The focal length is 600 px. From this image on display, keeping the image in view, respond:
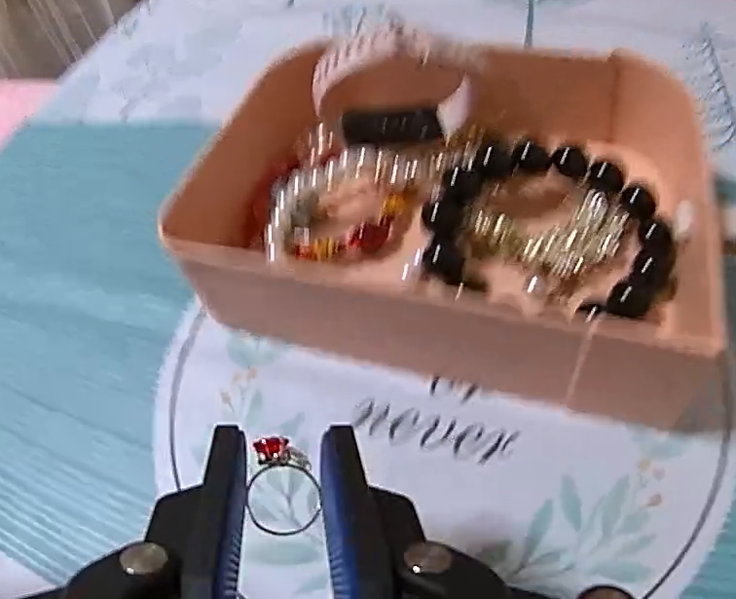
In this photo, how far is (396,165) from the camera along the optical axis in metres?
0.235

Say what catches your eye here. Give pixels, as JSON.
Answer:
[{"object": "black bead bracelet", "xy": [563, 160]}]

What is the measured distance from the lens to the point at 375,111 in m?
0.247

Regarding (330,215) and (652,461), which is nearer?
(652,461)

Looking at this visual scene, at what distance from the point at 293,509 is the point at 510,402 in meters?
0.076

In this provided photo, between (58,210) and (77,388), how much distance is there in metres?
0.118

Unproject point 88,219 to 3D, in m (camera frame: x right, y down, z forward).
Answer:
(-0.139, -0.040, 0.272)

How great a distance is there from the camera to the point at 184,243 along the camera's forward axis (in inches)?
7.30

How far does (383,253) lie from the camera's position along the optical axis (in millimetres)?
226

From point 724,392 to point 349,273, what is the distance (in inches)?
5.65

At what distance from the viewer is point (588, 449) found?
172mm

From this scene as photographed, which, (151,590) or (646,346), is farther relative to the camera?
(646,346)

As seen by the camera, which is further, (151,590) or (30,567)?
(30,567)

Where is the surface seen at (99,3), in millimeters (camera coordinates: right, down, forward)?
(-581, -669, 1115)

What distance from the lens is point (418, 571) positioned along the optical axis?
80 millimetres

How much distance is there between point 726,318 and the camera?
7.44 inches

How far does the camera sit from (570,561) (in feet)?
0.503

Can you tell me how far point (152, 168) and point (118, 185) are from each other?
0.020 m
